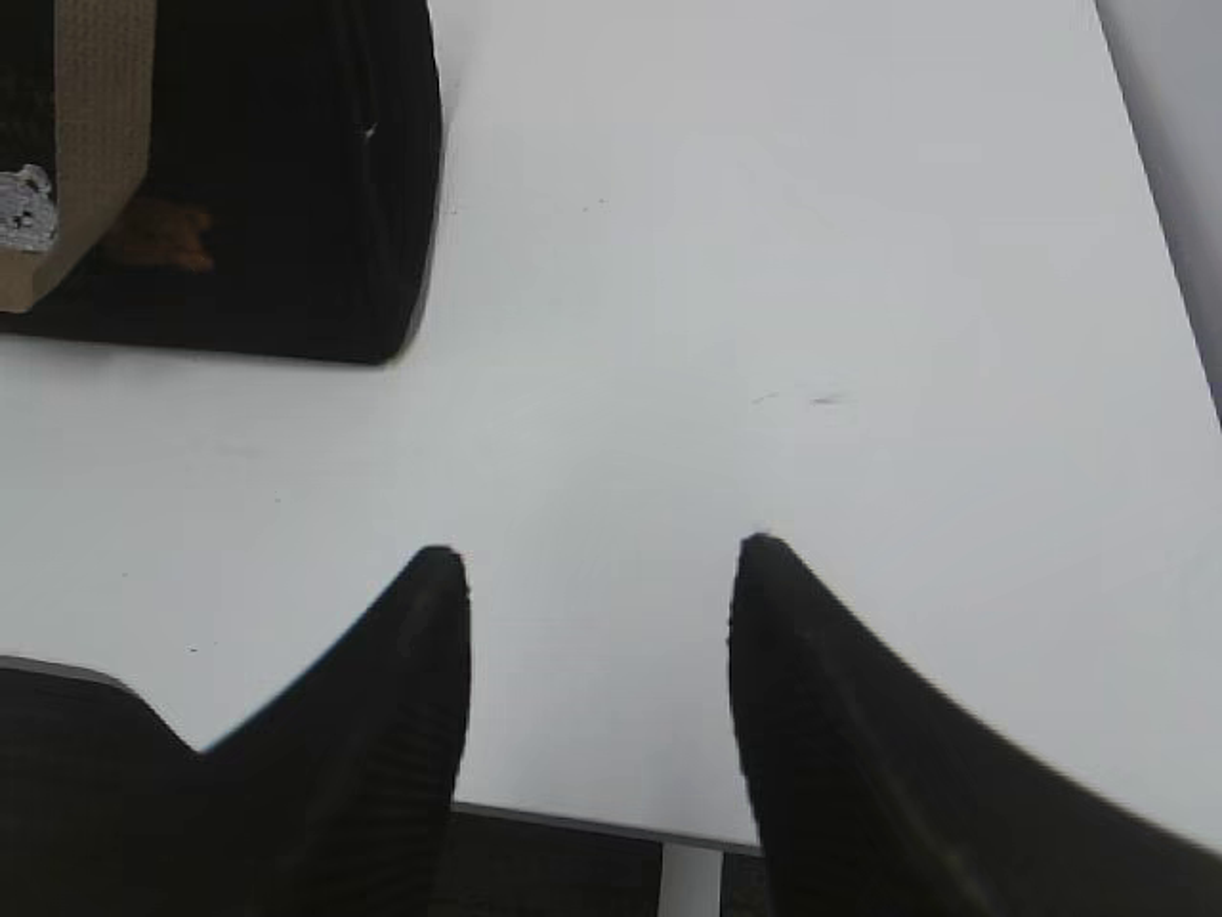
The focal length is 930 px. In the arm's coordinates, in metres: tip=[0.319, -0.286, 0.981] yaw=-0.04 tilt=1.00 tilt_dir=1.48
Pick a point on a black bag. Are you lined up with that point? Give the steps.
Black bag: at (289, 172)
Spot straight below the gripper: (537, 861)
Gap right in the picture ~ -0.091 m
Gap up in the picture ~ 0.193 m
Picture right, in the arm's axes = (cos(yaw), sin(yaw)) = (cos(-0.04), sin(-0.04)) = (0.999, -0.040)
Picture up, in the arm's axes = (-sin(yaw), cos(yaw)) = (0.040, 0.999)
Move = gap right * picture right + gap up * picture up = -0.091 * (0.999, -0.040) + 0.193 * (0.040, 0.999) = (-0.083, 0.196) m
Goal = tip + move = (0.319, -0.286) + (-0.083, 0.196) = (0.236, -0.090) m
Distance to move = sqrt((-0.083)**2 + 0.196**2) = 0.213 m
Lined up (within 0.02 m)? 0.213 >= 0.02, so no
